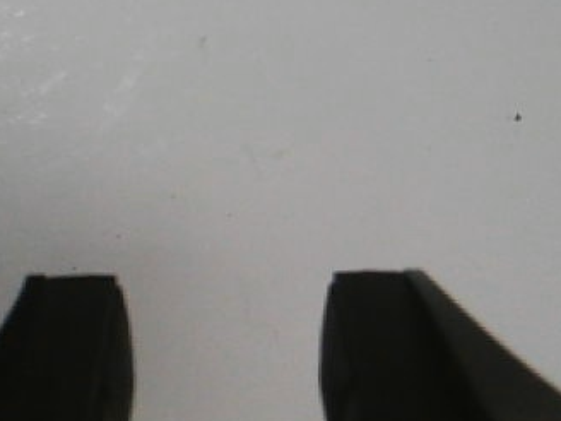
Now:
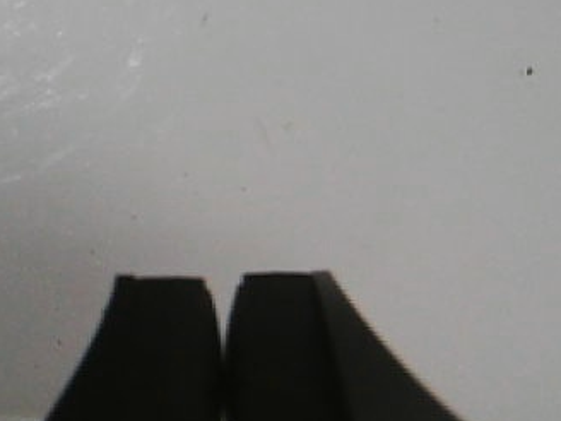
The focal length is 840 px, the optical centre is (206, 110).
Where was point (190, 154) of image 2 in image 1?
[179, 176]
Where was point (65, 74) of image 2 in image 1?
[59, 86]
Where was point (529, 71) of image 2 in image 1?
[517, 117]
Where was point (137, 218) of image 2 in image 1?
[122, 237]
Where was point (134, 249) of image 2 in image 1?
[116, 268]
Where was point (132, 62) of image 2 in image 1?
[127, 79]
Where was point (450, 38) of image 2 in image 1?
[444, 79]
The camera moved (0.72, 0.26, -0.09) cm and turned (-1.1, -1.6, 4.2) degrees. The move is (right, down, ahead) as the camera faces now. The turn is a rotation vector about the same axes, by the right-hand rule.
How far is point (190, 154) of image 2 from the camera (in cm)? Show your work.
In image 1: (179, 176)
Lens distortion: small
Without the rotation = (179, 176) rotated by (1.1, 1.6, -4.2) degrees = (207, 161)
Shift in x = 207 - 190 = 17 px
Pixels from centre = 207 - 206 = 1 px
Depth = (focal length * move right - pixels from centre * move ahead) / shift = (840 * 0.72 - 1 * (-0.09)) / 17 = (604.8 - (-0.09)) / 17 = 604.89 / 17 = 35.6 cm
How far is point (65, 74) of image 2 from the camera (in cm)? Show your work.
In image 1: (59, 86)
Lens distortion: small
Without the rotation = (59, 86) rotated by (1.1, 1.6, -4.2) degrees = (81, 80)
Shift in x = 81 - 65 = 16 px
Pixels from centre = 81 - 206 = -125 px
Depth = (focal length * move right - pixels from centre * move ahead) / shift = (840 * 0.72 - (-125) * (-0.09)) / 16 = (604.8 - 11.25) / 16 = 593.55 / 16 = 37.1 cm
